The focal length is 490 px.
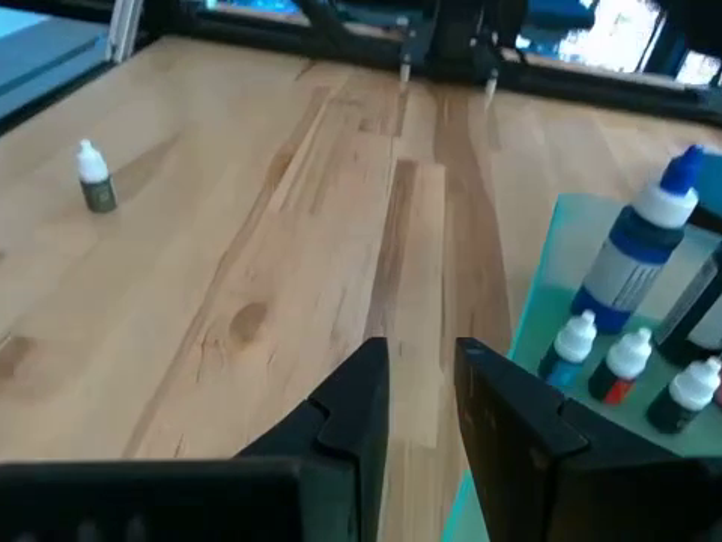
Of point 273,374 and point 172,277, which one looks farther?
point 172,277

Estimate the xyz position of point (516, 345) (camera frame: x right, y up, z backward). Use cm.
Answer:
(9.3, -4.5, -28.9)

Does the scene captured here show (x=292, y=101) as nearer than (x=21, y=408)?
No

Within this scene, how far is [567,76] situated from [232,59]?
0.427 metres

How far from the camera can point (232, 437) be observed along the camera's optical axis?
0.228m

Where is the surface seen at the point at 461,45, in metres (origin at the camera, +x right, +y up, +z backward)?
(0.122, 0.273, -0.589)

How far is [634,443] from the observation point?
0.060 meters

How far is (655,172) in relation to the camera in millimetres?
483

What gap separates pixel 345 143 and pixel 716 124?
491mm

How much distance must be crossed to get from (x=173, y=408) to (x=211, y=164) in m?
0.230

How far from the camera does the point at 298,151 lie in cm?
43.5

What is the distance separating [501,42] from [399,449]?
0.589 meters

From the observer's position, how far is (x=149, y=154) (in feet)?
1.333

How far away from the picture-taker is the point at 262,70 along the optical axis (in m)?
0.575

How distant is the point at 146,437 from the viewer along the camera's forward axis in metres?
0.224

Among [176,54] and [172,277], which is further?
[176,54]

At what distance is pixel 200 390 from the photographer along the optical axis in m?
0.245

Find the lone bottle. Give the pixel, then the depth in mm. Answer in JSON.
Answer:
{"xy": [92, 176], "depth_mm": 325}
